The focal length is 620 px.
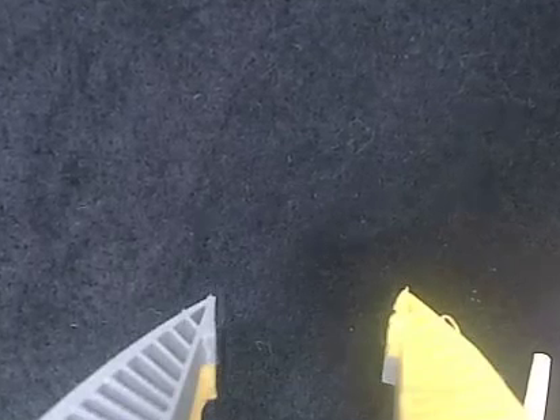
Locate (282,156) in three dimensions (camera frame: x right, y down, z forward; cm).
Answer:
(0.0, -1.3, 14.7)

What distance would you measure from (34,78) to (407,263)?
0.10 meters

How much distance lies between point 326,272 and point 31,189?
0.07 m

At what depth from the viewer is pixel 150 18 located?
139mm

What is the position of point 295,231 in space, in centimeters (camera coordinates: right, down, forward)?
(0.4, 0.5, 15.1)

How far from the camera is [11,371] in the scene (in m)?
0.16

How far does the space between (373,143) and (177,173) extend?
0.154ft

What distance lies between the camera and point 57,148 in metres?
0.14

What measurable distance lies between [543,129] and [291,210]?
0.208ft

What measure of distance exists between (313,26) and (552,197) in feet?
0.24

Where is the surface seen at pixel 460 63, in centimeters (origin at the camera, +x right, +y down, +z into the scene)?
(4.2, -3.4, 14.4)

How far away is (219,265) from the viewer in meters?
0.15

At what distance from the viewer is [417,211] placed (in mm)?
151

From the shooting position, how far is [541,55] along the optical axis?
0.14 m

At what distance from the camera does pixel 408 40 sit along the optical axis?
0.467 feet

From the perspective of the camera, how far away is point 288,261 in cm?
15.2

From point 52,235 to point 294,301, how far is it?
0.199 feet

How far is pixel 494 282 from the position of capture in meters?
0.16
